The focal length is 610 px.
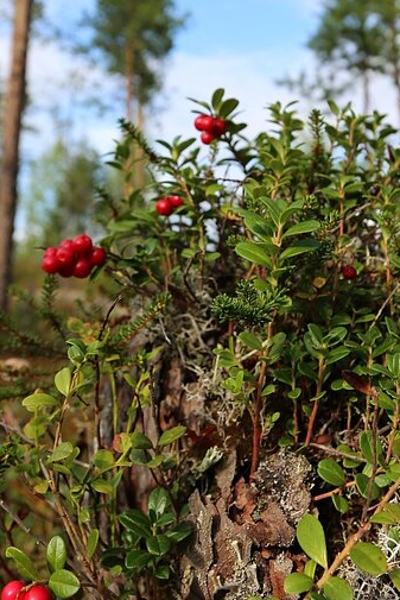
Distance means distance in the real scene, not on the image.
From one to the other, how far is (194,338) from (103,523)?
0.55 metres

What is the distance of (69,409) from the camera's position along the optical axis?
5.71ft

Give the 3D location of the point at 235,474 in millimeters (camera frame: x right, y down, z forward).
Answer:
(93, 411, 1683)

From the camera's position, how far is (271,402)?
1754 mm

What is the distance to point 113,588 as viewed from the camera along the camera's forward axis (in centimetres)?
189

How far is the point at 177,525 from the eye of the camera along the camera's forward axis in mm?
1657

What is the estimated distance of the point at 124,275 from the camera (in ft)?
6.12

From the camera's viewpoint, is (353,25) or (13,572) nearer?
(13,572)

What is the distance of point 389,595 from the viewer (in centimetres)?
145

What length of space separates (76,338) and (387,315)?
2.87ft

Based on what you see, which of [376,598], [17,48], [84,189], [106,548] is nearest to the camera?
[376,598]

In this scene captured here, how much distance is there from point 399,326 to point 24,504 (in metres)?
1.08

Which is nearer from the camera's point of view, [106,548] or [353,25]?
[106,548]

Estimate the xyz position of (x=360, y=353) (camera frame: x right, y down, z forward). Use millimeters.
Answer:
(416, 120, 1640)

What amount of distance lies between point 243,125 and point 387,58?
15720 millimetres

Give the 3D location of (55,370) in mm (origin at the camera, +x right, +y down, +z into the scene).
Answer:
(-486, 206, 2193)

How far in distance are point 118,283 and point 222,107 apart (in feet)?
1.97

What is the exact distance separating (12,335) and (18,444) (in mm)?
438

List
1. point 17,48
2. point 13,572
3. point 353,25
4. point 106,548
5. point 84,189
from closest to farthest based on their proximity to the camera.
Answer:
point 106,548 < point 13,572 < point 17,48 < point 353,25 < point 84,189

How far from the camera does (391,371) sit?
4.63 ft

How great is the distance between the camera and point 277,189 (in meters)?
1.67

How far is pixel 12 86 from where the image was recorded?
8564 millimetres
